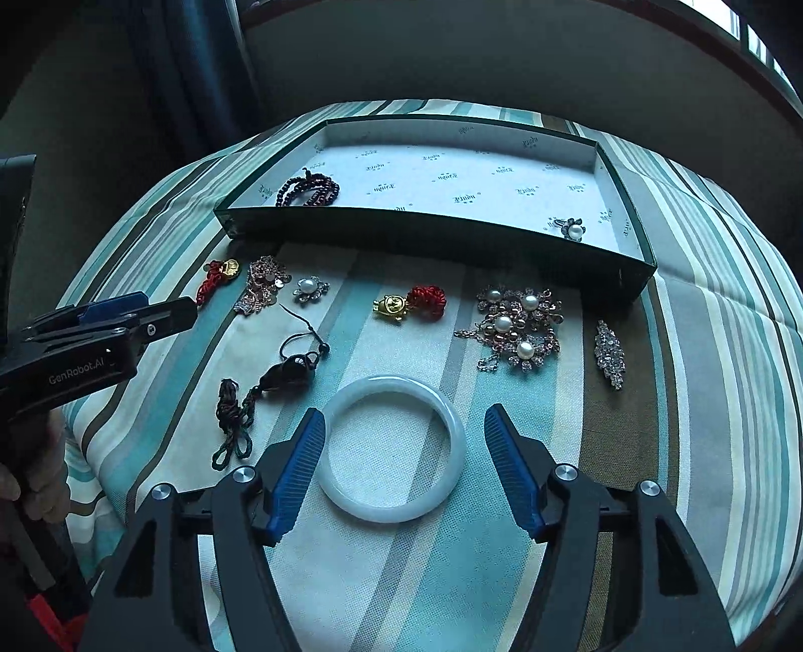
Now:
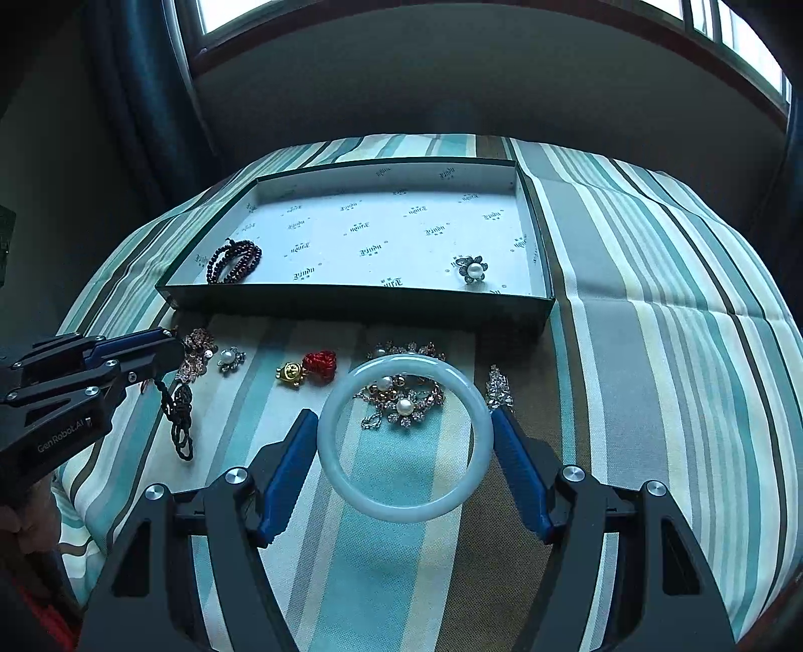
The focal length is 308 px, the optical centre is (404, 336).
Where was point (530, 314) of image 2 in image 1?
[632, 277]
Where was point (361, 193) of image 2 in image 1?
[442, 147]
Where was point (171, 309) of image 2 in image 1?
[227, 238]
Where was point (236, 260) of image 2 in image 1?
[309, 193]
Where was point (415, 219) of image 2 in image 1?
[504, 178]
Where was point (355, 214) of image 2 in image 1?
[439, 165]
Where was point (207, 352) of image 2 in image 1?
[277, 282]
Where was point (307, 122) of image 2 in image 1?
[362, 81]
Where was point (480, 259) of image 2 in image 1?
[580, 221]
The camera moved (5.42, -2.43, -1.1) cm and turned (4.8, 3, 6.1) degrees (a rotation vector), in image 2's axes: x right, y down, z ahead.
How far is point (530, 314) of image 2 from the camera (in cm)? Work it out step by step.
In image 1: (632, 277)
Lens distortion: too large to triangulate
Depth ≈ 16.6 cm
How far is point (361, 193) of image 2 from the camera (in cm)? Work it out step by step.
In image 1: (442, 147)
Lens distortion: too large to triangulate
Depth ≈ 32.4 cm
